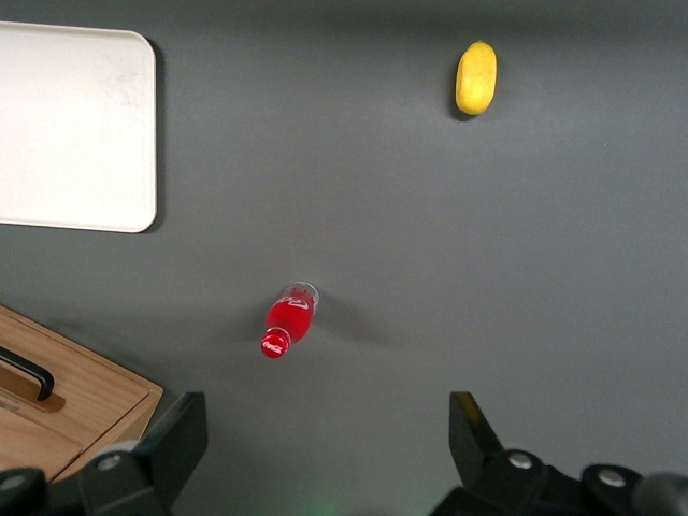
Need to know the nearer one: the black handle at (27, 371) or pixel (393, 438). The black handle at (27, 371) is closer.
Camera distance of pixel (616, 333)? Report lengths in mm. It's roughly 617 millimeters from the lens.
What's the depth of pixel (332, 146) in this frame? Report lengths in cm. Depth: 58.0 centimeters.
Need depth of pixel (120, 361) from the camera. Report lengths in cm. Close to 63.0 centimeters.
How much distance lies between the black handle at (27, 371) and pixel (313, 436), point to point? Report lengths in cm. That's roughly 39.3 centimeters.
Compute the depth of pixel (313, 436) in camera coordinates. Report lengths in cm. Estimated at 64.4 centimeters.
